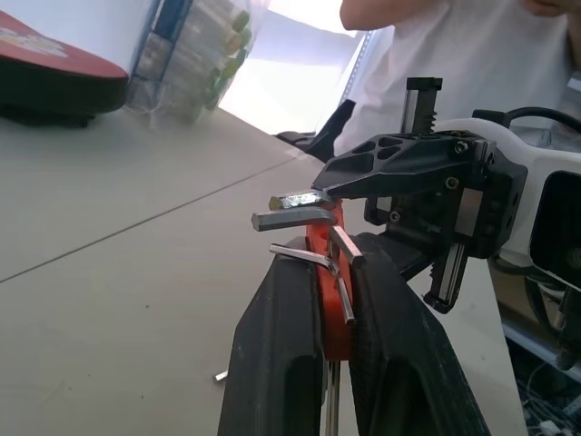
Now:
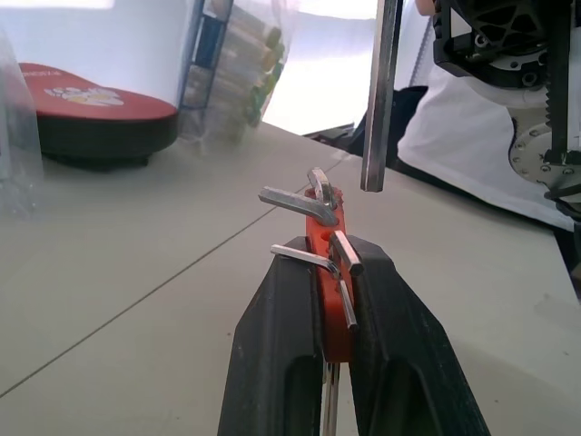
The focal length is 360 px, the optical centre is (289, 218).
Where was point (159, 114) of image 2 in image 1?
[108, 74]
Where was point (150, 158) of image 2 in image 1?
[91, 121]
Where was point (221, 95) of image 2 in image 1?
[178, 71]
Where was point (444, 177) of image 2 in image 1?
hidden
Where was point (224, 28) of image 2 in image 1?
[190, 1]
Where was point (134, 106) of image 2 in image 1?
[80, 62]
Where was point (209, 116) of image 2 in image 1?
[163, 90]
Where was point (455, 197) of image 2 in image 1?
hidden
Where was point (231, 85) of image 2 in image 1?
[190, 62]
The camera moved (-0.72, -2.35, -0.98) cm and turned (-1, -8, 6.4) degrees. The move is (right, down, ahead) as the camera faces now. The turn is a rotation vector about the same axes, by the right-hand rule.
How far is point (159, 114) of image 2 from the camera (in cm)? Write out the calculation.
Same point in image 1: (108, 74)
Lens distortion: small
With the camera's turn undone = (108, 74) rotated by (1, 8, -6.4) degrees = (152, 93)
Parallax in y = 93 - 114 = -21 px
Pixels from centre = 93 - 218 = -125 px
Depth = (focal length * move down - pixels from centre * move ahead) / parallax = (360 * (-2.35) - (-125) * (-0.98)) / (-21) = (-846 - 122.5) / (-21) = -968.5 / (-21) = 46.1 cm
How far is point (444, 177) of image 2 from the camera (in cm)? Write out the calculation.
Same point in image 1: hidden, so can't triangulate
Depth: about 66.7 cm
